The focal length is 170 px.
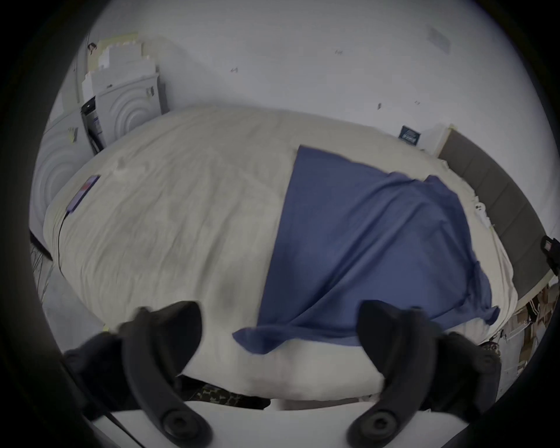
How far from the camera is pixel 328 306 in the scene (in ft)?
0.603

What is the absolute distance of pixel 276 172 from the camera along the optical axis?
349mm

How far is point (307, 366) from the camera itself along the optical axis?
5.46 inches

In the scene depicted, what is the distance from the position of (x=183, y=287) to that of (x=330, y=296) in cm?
18.7

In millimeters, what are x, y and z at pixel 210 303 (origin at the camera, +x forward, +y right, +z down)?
(172, -84, 95)

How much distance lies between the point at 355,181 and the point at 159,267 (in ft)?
1.403

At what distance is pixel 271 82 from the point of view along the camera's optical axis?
0.801 meters

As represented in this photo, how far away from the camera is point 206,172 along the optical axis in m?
0.328

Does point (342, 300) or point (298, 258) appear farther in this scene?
point (298, 258)

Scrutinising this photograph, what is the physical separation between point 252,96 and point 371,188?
102.6 centimetres

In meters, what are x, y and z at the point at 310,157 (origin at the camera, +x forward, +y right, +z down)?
(0.401, 0.077, -0.172)

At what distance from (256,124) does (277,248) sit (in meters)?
0.541

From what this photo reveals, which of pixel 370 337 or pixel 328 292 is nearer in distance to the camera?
pixel 370 337

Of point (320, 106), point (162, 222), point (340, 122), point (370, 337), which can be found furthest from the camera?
point (320, 106)

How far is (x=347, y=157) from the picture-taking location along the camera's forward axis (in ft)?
1.484

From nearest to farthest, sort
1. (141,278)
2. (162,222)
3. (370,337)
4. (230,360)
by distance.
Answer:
1. (370,337)
2. (230,360)
3. (141,278)
4. (162,222)

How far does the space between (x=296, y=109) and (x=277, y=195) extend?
942 millimetres

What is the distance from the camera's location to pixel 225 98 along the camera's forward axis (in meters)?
0.902

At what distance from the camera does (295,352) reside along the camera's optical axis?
149 millimetres

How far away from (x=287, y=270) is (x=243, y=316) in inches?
3.20

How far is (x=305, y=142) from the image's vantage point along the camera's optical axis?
1.575ft

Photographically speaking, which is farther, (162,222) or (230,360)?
(162,222)

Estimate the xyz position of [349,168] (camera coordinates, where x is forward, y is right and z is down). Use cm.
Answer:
(40.4, 18.5, -15.1)
